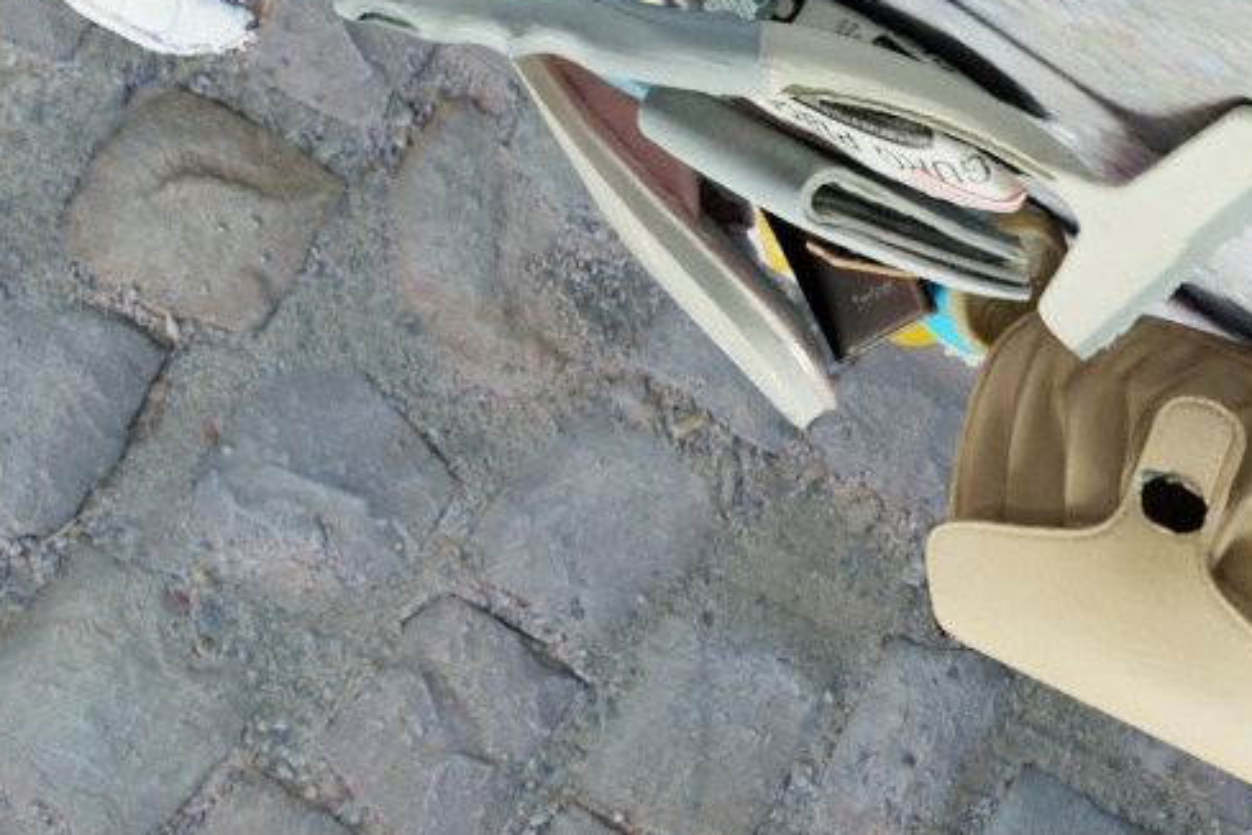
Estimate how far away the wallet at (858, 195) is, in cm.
82.2
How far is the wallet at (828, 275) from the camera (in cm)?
94.2
